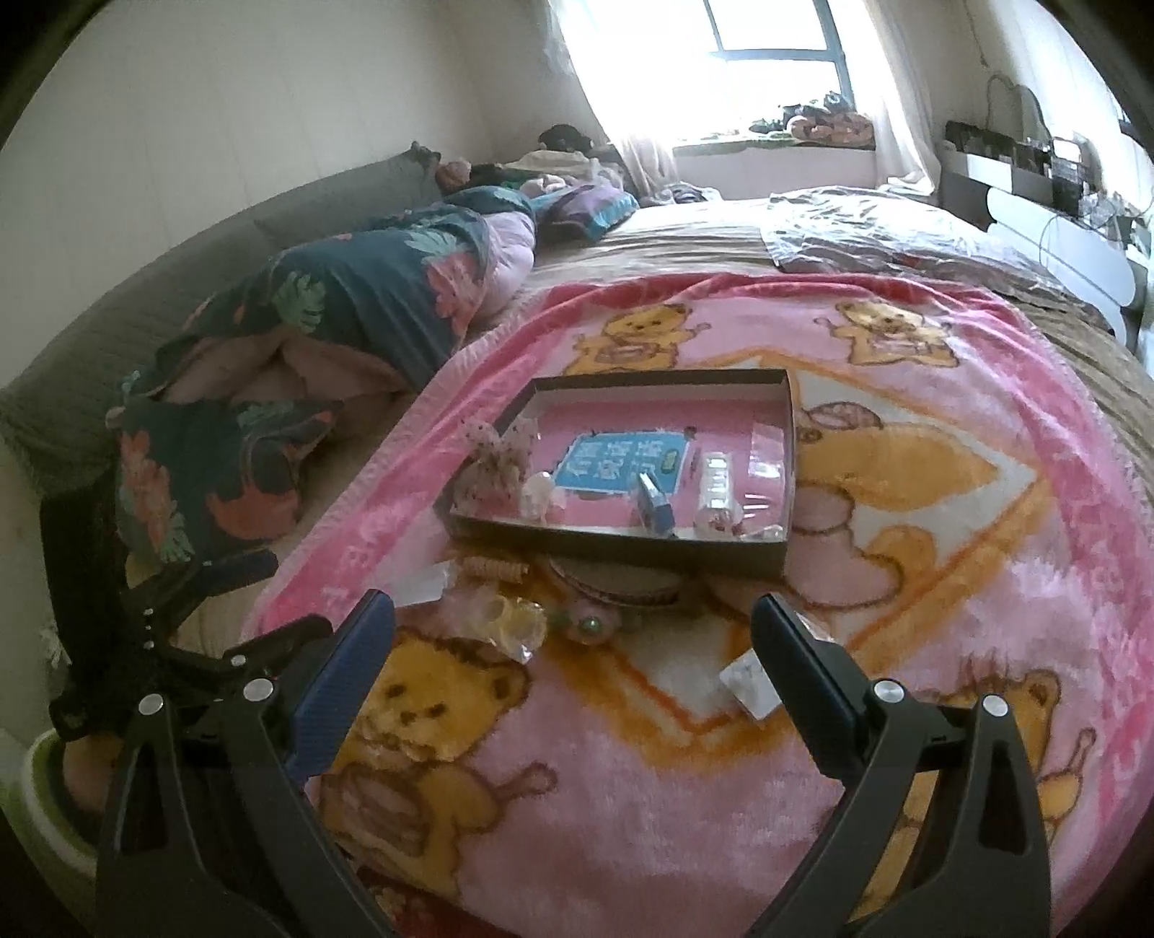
Prompt: Need to know how long the blue card is before moving on.
Response: About 4.8 inches.

